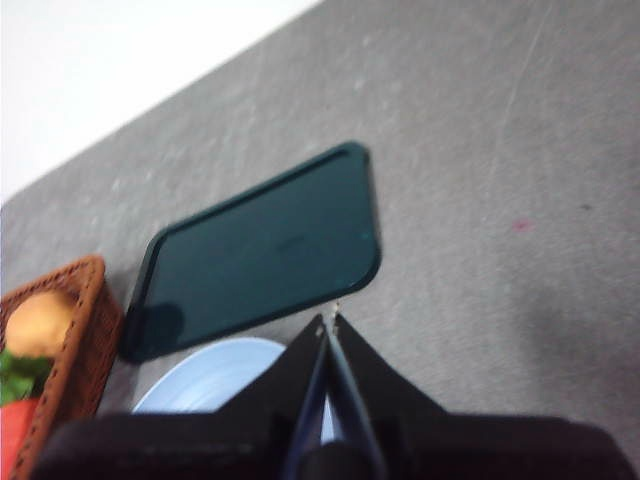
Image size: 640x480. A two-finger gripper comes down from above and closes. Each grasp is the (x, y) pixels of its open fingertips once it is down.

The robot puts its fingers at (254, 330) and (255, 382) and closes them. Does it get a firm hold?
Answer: Yes

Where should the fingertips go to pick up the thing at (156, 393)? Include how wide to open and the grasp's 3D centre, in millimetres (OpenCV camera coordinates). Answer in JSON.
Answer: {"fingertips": [[233, 334], [233, 384]], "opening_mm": 41, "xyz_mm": [-70, 88, 334]}

